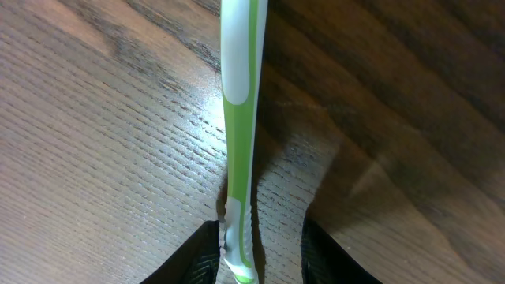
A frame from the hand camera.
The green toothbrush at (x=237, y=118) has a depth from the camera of 0.08 m.
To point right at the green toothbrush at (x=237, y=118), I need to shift 0.00 m to the left and 0.05 m up.
